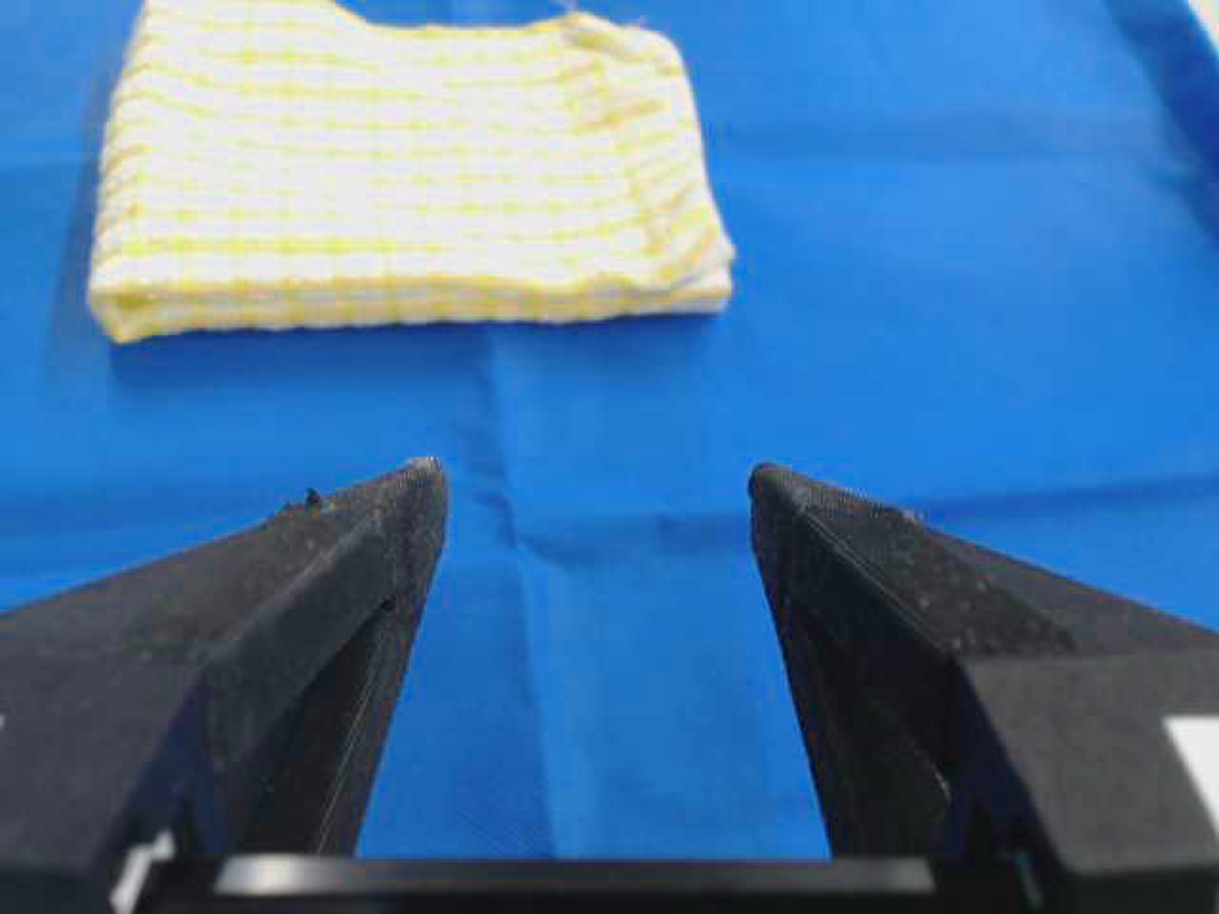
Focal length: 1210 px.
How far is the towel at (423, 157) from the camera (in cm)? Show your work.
Real size ≈ 18.4 cm
Opposite edges: (101, 173), (702, 145)
Size in pixels = √((702 - 101)² + (173 - 145)²) = 602 px
Distance = focal length · real size / size in pixels = 1210 · 18.4 / 602 = 37.0 cm
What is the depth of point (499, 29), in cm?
43.1
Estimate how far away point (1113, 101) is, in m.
0.460
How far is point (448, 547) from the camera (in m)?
0.313
